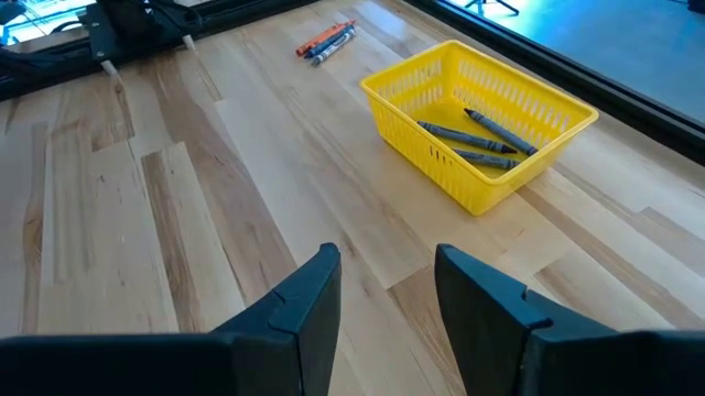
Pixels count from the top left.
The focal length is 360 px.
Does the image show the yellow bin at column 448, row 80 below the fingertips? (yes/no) no
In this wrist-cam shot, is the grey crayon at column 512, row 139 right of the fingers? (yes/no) yes
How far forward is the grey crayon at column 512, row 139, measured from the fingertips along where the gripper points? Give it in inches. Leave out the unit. 8.5
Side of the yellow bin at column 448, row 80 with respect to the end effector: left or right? right
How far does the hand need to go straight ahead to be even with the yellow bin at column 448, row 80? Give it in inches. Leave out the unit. 10.9
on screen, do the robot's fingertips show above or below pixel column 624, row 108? below
